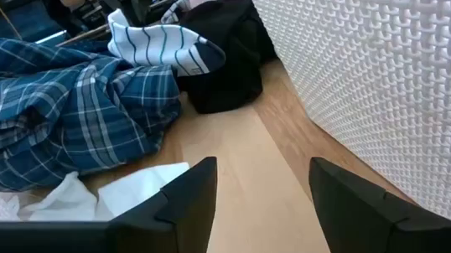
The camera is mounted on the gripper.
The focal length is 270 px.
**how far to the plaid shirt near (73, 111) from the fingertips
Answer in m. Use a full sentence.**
The separation between the fingertips and the plaid shirt near (73, 111) measures 0.221 m.

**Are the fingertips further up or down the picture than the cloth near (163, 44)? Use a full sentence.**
The fingertips are further down in the picture.

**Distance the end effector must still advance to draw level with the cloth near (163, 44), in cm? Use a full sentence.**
Ignoring sideways offset, the cloth near (163, 44) is ahead of the fingertips along the gripper's pointing direction by 23.7 cm.

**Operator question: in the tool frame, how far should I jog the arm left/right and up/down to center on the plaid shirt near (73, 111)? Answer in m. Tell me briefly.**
Move 0.167 m left and 0.020 m down.

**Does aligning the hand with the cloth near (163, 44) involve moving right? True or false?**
false

